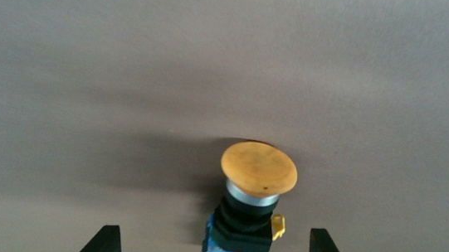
Relative to the camera, the button at (x=245, y=212) sits at a depth of 16.0cm.
Lining up the fingers on the button at (x=245, y=212) means moving them 1.5cm to the right and 1.9cm up.
